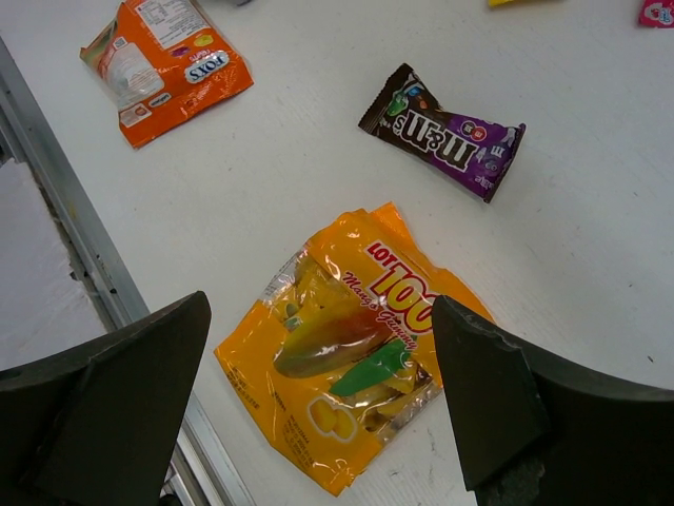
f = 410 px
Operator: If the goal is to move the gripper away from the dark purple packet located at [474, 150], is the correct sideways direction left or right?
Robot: left
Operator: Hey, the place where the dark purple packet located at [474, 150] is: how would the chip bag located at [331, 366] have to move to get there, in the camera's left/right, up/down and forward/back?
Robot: right 4.3 inches, up 6.0 inches, forward 1.8 inches
